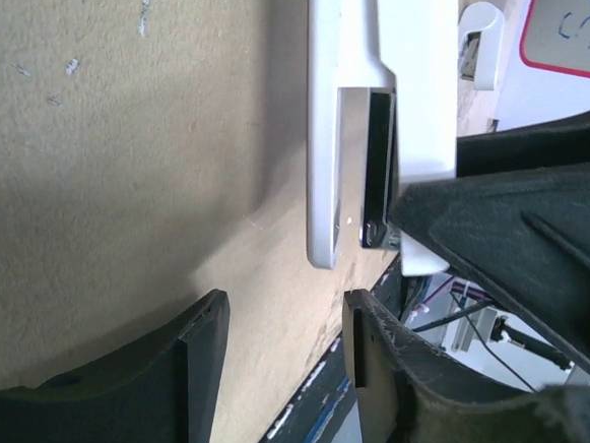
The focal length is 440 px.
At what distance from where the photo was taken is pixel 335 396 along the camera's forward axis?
334mm

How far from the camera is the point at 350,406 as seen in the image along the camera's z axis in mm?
382

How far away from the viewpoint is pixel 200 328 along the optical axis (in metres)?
0.107

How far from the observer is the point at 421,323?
0.563 meters

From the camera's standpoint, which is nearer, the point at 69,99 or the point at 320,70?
the point at 69,99

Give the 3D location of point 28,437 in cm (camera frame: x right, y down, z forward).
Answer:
(-2.9, 2.3, 4.8)

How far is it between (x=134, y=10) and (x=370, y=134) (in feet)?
0.245

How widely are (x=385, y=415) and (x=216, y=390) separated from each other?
5.8 centimetres

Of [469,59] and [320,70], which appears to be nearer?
[320,70]

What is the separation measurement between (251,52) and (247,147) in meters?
0.031

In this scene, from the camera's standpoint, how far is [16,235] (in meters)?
0.093

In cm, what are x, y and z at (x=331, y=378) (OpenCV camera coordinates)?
(2.7, 11.5, 31.7)

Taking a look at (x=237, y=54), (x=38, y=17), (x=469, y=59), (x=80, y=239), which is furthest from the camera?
(x=469, y=59)

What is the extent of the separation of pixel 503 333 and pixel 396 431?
1422mm

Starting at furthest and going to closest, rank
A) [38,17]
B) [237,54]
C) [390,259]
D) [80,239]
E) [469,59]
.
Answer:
[390,259] → [469,59] → [237,54] → [80,239] → [38,17]

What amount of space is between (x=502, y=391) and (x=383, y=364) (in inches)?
1.26

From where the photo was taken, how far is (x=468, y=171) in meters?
0.152

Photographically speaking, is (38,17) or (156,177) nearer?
(38,17)

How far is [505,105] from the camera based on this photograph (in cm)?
66.2

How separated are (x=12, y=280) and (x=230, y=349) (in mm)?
104

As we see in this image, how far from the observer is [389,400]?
80 millimetres

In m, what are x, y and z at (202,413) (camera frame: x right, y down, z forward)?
(-0.023, 0.048, 0.109)

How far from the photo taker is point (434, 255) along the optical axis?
0.431 ft
